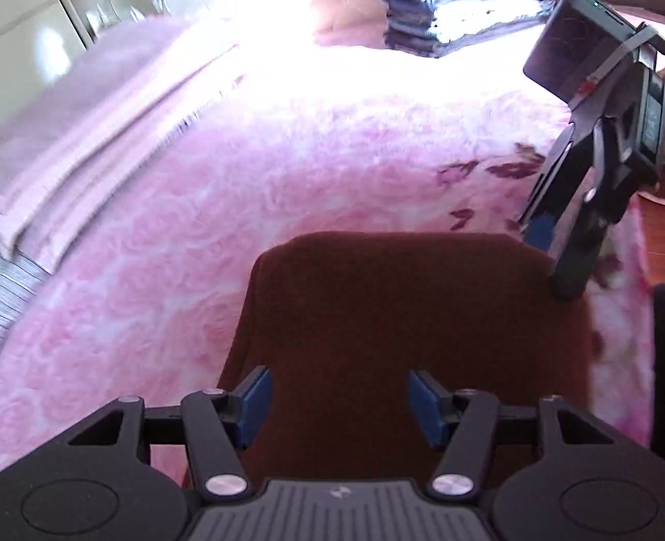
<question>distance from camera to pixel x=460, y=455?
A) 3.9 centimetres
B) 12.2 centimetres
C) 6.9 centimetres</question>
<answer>C)</answer>
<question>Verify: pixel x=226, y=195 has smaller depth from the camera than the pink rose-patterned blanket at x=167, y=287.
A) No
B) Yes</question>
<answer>A)</answer>
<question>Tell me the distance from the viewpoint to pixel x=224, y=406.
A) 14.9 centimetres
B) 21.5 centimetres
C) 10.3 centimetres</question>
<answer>C)</answer>
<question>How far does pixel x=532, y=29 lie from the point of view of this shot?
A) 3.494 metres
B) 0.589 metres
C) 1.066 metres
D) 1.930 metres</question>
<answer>B)</answer>
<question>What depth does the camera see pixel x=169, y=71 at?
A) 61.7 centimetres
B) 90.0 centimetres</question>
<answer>A)</answer>
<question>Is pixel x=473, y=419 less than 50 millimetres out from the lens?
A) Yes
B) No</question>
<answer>B)</answer>
